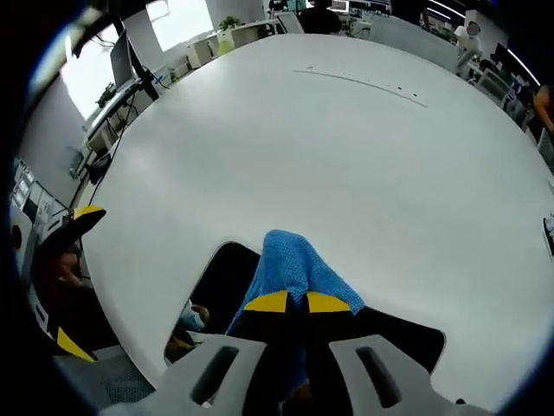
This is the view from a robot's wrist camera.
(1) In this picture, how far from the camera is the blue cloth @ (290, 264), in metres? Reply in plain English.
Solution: That's 0.124 meters.
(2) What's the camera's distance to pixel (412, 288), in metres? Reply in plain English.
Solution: 0.124 meters from the camera.
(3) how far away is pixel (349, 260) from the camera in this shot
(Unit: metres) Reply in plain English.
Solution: Maybe 0.144 meters.
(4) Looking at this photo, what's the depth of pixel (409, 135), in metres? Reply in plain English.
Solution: About 0.199 meters.
